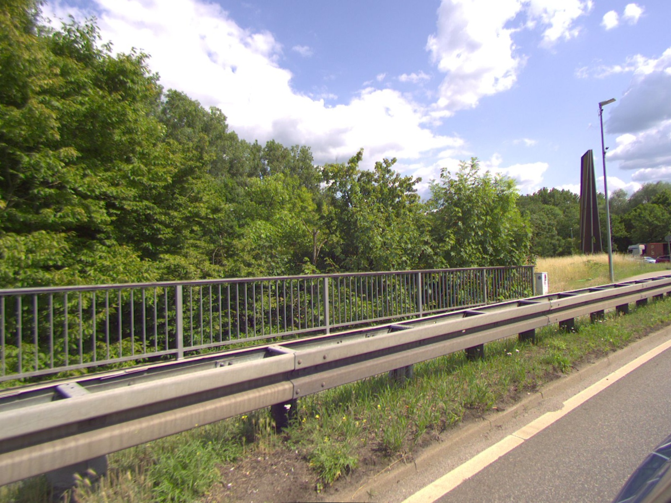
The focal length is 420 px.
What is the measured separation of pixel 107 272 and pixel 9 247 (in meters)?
1.74

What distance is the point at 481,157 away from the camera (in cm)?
1126

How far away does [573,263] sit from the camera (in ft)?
100

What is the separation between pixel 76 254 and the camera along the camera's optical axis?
817 cm

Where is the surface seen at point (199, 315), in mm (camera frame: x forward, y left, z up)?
(10490, 3434, -1563)

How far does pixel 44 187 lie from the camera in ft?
22.3

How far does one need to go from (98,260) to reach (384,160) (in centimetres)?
1100

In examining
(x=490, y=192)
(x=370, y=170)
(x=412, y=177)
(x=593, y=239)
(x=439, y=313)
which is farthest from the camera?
(x=593, y=239)

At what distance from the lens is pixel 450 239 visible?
1023 centimetres

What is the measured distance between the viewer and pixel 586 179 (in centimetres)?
4631

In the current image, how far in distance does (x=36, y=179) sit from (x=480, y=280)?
9404mm

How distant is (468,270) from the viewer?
10744 mm

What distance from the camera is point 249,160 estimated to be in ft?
261

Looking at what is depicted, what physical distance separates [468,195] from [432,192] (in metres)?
2.19

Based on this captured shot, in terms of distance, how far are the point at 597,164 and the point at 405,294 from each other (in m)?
44.5

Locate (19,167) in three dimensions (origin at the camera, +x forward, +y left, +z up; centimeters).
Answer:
(739, 567, 145)

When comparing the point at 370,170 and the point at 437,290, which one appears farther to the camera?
the point at 370,170

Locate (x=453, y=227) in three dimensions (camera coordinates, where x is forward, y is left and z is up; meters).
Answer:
(10.17, -2.87, 0.57)

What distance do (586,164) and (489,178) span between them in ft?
140

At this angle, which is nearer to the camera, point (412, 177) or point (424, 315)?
point (424, 315)

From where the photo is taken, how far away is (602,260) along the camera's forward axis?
95.7ft

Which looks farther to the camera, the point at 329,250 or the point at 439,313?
the point at 329,250

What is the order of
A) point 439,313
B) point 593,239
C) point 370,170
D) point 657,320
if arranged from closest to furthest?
point 657,320
point 439,313
point 370,170
point 593,239
